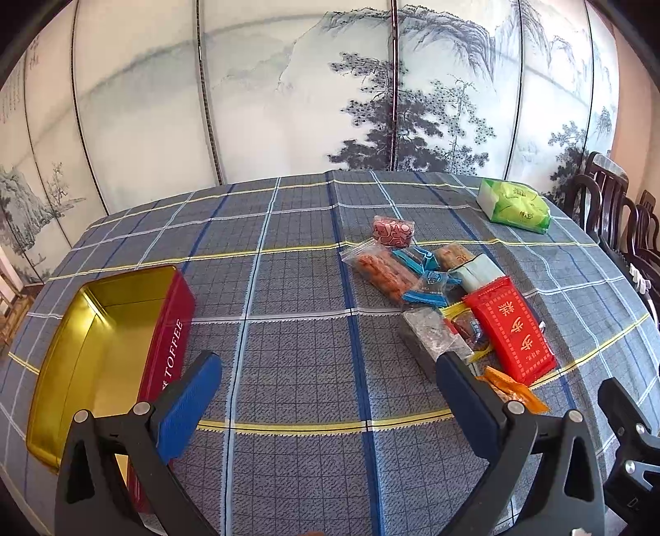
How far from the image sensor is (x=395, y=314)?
0.794ft

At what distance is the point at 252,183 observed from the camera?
514 mm

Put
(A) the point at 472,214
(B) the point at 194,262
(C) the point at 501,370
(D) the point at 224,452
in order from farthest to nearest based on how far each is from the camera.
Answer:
1. (A) the point at 472,214
2. (B) the point at 194,262
3. (C) the point at 501,370
4. (D) the point at 224,452

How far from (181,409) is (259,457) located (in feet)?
0.38

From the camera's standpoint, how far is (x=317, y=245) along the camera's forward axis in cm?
32.8

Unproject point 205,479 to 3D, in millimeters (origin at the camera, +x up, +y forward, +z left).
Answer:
(-147, 128, 91)

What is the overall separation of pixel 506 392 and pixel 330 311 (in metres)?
0.18

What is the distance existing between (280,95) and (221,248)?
1.513ft

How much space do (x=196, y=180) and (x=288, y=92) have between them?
1.198 ft

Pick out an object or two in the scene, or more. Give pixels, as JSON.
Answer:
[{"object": "tin", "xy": [103, 330]}]

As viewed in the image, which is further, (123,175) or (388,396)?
(123,175)

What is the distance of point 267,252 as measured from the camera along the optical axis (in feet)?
1.06

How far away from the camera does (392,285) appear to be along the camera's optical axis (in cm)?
24.8

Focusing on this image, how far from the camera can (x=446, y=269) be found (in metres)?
0.28

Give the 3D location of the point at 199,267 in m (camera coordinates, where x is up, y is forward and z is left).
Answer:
(0.017, 0.307, 0.172)

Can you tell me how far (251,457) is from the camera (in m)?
0.15

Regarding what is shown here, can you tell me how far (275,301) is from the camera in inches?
10.22

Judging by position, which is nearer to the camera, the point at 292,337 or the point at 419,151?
the point at 292,337
